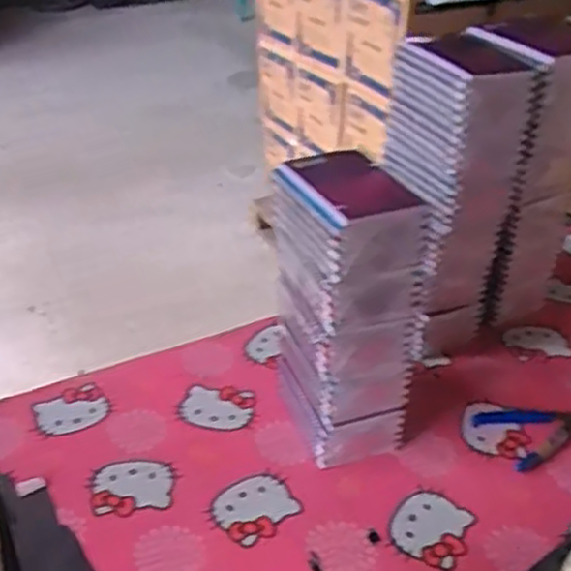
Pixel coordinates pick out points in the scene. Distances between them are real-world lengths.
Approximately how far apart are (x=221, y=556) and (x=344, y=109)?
2115mm

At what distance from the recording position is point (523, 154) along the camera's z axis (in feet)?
2.79

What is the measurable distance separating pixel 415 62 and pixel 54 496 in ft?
1.88

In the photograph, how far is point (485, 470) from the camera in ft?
2.57

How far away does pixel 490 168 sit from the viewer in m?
0.84

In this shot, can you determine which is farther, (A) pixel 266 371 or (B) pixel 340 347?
(A) pixel 266 371

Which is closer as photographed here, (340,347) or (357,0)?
(340,347)

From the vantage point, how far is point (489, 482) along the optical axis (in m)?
0.77

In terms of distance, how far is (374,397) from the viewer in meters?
0.75

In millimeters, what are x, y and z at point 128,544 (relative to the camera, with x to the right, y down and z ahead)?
(-147, 243, 697)

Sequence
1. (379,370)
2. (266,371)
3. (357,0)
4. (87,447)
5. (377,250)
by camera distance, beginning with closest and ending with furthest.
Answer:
(377,250) → (379,370) → (87,447) → (266,371) → (357,0)

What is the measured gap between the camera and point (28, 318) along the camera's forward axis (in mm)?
2644

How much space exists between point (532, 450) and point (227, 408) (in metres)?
0.34

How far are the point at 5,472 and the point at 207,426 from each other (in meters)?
0.22

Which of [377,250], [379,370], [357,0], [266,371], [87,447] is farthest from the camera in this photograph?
[357,0]

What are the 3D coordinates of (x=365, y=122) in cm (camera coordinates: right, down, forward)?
(26.8, -54.5, 260.1)

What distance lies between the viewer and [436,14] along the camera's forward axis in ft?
7.15

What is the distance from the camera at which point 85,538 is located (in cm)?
70.0

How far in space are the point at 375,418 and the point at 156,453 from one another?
23.7cm

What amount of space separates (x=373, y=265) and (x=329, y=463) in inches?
9.15

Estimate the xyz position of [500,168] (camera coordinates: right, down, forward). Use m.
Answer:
(0.236, -0.127, 0.846)

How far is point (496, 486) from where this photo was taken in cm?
76.0

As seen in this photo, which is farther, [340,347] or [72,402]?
[72,402]
